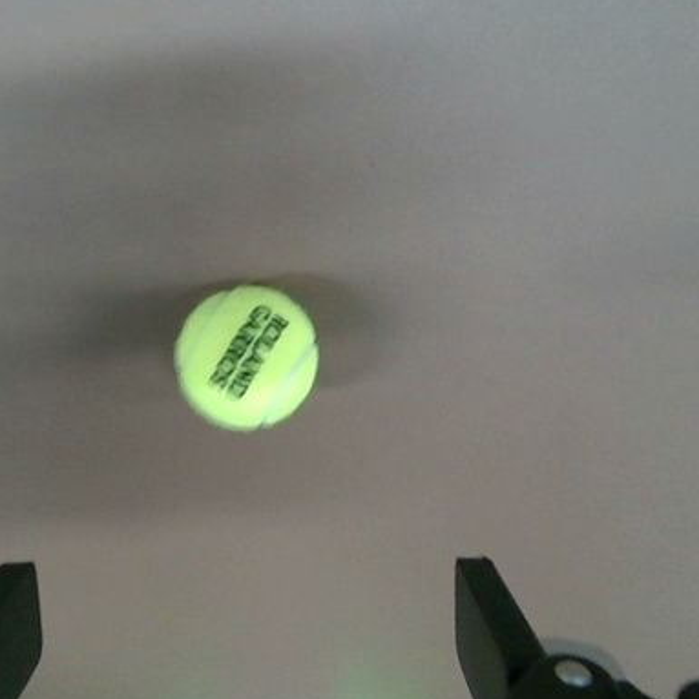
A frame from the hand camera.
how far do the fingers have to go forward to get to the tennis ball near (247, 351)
16.4 cm
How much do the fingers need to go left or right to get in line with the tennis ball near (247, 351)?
0.9 cm left
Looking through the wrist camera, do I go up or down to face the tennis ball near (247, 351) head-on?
Up
